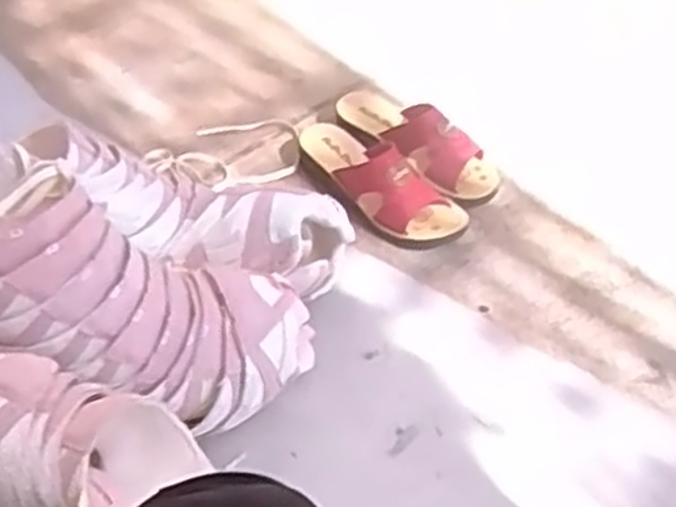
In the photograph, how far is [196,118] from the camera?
3.633 ft

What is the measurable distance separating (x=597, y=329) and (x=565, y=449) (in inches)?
6.19

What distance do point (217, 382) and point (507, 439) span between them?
0.939 feet

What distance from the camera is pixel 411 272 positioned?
97.0cm

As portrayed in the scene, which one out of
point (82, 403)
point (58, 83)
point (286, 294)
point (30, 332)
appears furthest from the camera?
point (58, 83)

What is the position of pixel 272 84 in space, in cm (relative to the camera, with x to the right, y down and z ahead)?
(-8.7, -22.2, 116.1)

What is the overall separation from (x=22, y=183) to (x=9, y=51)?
0.512m

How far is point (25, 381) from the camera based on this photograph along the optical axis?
20.65 inches

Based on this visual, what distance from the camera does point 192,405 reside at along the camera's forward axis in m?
0.737

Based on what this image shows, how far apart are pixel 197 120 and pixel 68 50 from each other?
21.7 centimetres

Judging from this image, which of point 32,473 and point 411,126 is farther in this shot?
point 411,126

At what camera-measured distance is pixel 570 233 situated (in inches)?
40.25

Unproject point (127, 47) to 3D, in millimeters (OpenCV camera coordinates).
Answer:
(-283, -276, 1184)

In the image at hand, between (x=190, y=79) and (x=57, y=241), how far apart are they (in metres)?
0.526

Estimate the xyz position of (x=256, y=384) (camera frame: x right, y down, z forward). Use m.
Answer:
(-0.070, 0.112, 0.758)

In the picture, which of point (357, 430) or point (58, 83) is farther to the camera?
point (58, 83)

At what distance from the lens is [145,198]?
821mm

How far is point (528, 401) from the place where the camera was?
862mm

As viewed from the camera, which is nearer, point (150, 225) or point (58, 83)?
point (150, 225)

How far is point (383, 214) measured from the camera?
947 mm

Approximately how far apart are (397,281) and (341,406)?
15.6 cm

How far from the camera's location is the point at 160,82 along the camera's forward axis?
3.743 feet

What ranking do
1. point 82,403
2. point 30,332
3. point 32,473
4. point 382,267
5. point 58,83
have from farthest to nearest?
point 58,83
point 382,267
point 30,332
point 82,403
point 32,473
